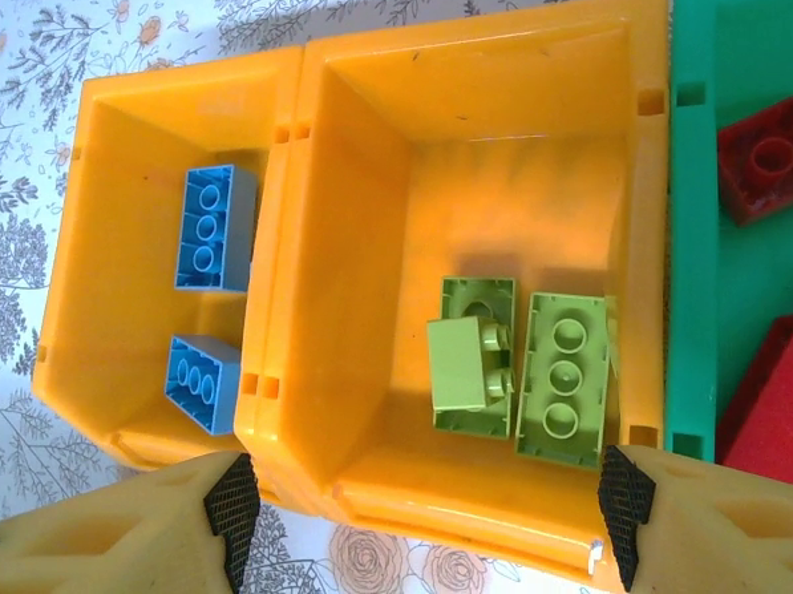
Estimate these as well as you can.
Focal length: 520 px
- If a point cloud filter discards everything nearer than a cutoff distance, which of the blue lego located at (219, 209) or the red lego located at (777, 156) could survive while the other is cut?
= the blue lego
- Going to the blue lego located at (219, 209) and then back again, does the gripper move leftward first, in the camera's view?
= yes
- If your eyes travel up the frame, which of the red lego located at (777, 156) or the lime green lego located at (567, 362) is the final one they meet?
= the red lego
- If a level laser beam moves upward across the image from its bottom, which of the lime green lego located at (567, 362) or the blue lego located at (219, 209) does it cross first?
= the lime green lego
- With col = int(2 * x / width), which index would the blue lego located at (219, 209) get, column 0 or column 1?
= column 0
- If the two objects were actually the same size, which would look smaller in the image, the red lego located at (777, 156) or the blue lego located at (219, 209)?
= the blue lego
